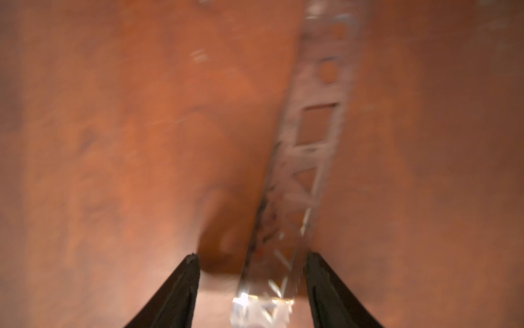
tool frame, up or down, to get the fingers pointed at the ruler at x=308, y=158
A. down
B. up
B.
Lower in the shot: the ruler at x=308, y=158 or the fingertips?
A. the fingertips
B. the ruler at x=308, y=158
A.
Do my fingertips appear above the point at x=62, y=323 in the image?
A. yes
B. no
A.
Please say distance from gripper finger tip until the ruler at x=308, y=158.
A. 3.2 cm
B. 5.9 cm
B.
